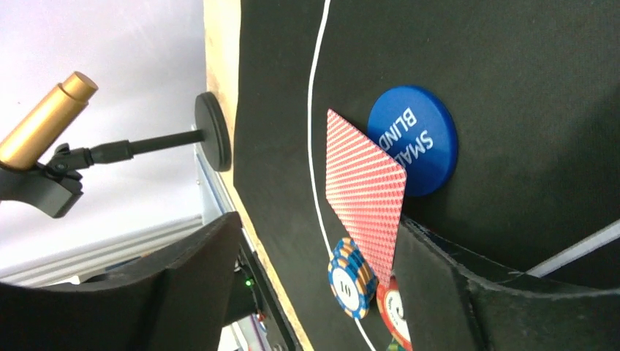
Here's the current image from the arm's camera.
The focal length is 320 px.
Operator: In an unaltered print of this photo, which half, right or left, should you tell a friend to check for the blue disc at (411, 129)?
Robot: Right.
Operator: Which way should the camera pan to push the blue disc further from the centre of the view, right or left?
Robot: Left.
